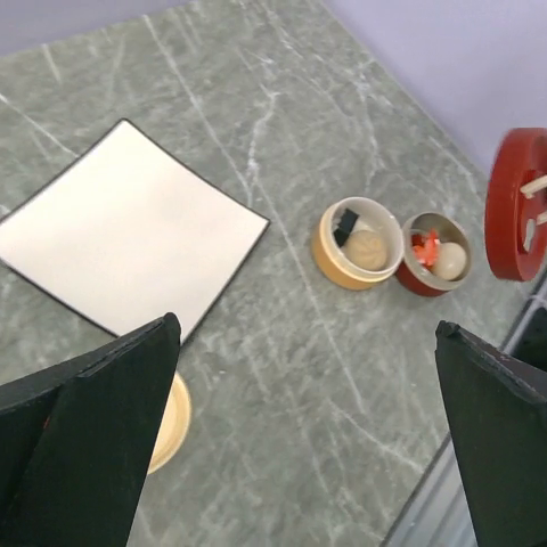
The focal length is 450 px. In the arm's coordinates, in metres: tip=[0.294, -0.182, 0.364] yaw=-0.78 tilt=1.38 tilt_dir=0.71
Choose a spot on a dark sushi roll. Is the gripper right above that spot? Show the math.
Dark sushi roll: at (345, 220)
Spot straight below the gripper: (182, 443)
Offset right in the picture ≈ 0.153 m
Offset up in the picture ≈ 0.268 m
Picture right, in the arm's axes = (cos(yaw), sin(yaw)) = (cos(-0.78), sin(-0.78)) = (0.711, -0.703)
Picture up, in the arm's axes = (-sin(yaw), cos(yaw)) = (0.703, 0.711)
Move = offset right * picture right + offset up * picture up = 0.153 * (0.711, -0.703) + 0.268 * (0.703, 0.711) = (0.297, 0.083) m
New position = tip + move = (0.294, -0.182) + (0.297, 0.083) = (0.591, -0.099) m
Length of the move = sqrt(0.297^2 + 0.083^2) = 0.308 m
Lined up (within 0.02 m)? 0.308 >= 0.02, so no
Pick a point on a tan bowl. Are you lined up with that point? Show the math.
Tan bowl: at (328, 258)
Spot straight below the gripper: (182, 443)
Offset right in the picture ≈ 0.136 m
Offset up in the picture ≈ 0.218 m
Picture right, in the arm's axes = (cos(yaw), sin(yaw)) = (cos(-0.78), sin(-0.78)) = (0.711, -0.703)
Picture up, in the arm's axes = (-sin(yaw), cos(yaw)) = (0.703, 0.711)
Move = offset right * picture right + offset up * picture up = 0.136 * (0.711, -0.703) + 0.218 * (0.703, 0.711) = (0.250, 0.059) m
New position = tip + move = (0.294, -0.182) + (0.250, 0.059) = (0.544, -0.123) m
Length of the move = sqrt(0.250^2 + 0.059^2) = 0.257 m
Lined up (within 0.02 m)? 0.257 >= 0.02, so no
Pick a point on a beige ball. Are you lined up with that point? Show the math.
Beige ball: at (362, 247)
Spot straight below the gripper: (182, 443)
Offset right in the picture ≈ 0.181 m
Offset up in the picture ≈ 0.241 m
Picture right, in the arm's axes = (cos(yaw), sin(yaw)) = (cos(-0.78), sin(-0.78)) = (0.711, -0.703)
Picture up, in the arm's axes = (-sin(yaw), cos(yaw)) = (0.703, 0.711)
Move = offset right * picture right + offset up * picture up = 0.181 * (0.711, -0.703) + 0.241 * (0.703, 0.711) = (0.298, 0.044) m
New position = tip + move = (0.294, -0.182) + (0.298, 0.044) = (0.592, -0.138) m
Length of the move = sqrt(0.298^2 + 0.044^2) = 0.301 m
Lined up (within 0.02 m)? 0.301 >= 0.02, so no
